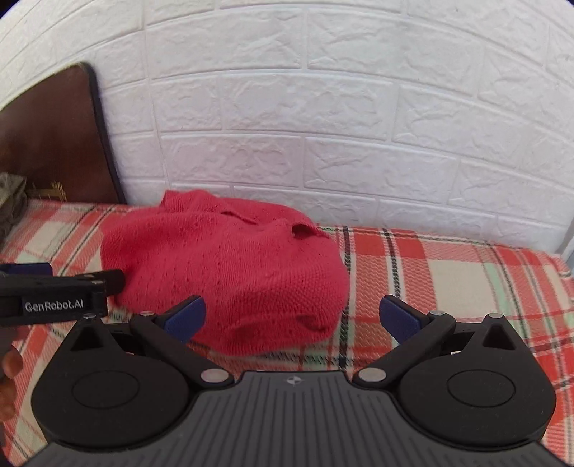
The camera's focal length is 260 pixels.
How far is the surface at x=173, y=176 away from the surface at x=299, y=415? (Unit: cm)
Roughly 38.4 centimetres in a straight line.
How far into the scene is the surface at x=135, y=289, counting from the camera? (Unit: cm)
Depth: 21.7 centimetres.
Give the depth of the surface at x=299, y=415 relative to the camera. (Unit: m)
The depth is 0.042 metres.
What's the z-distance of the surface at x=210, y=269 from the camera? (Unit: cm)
20.1 centimetres or so.
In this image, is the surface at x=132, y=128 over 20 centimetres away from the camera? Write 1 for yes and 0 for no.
1
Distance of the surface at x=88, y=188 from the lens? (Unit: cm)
37.3 centimetres.
